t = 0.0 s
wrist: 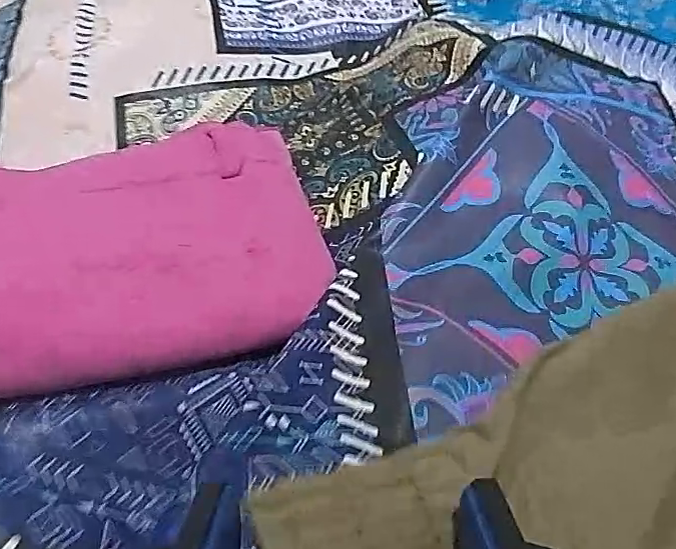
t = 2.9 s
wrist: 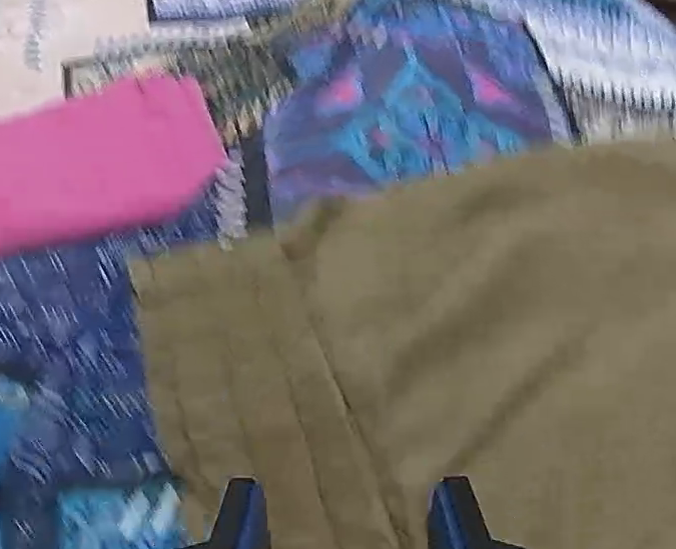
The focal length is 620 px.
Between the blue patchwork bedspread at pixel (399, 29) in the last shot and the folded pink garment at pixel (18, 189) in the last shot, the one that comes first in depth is the folded pink garment.
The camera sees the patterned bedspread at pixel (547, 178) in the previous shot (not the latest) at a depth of 278 millimeters.
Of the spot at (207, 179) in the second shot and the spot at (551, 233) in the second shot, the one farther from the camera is the spot at (207, 179) in the second shot.
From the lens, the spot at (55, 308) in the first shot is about 242 millimeters away.
